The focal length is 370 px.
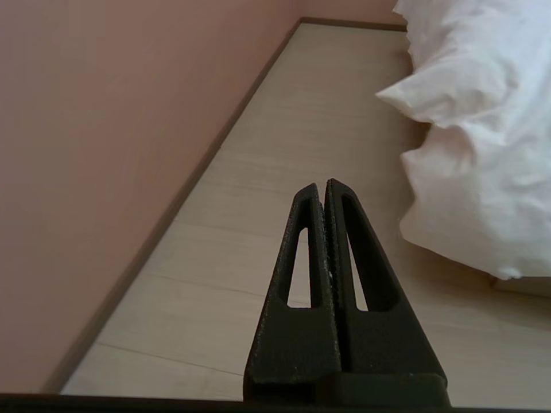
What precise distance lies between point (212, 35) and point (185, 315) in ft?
2.781

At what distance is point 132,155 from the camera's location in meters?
0.859

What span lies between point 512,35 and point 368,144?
33.11 inches

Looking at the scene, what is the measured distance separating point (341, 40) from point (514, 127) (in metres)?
2.069

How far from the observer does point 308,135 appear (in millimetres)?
1464

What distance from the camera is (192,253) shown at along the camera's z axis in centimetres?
99.8

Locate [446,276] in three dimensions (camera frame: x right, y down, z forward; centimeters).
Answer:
(43.5, 17.7, 92.4)

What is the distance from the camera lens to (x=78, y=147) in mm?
684

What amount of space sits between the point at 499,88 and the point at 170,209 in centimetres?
84.7

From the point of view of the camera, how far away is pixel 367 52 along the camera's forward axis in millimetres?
2203

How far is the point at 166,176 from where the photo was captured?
1.030 m

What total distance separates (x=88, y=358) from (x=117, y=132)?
467 mm

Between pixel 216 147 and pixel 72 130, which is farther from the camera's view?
pixel 216 147

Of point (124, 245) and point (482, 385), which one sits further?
point (124, 245)

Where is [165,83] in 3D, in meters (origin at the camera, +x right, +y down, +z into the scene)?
(-0.275, -0.308, 0.951)

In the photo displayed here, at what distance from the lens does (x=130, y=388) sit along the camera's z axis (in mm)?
724

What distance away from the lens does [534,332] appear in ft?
2.616

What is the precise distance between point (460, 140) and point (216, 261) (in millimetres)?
644

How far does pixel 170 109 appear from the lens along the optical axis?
3.267 feet

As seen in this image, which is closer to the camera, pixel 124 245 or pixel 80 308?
pixel 80 308

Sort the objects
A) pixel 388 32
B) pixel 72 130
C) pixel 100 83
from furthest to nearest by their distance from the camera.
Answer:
1. pixel 388 32
2. pixel 100 83
3. pixel 72 130

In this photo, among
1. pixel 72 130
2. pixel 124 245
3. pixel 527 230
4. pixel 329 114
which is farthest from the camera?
pixel 329 114

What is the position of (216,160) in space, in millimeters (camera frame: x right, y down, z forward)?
(-204, -160, 1329)
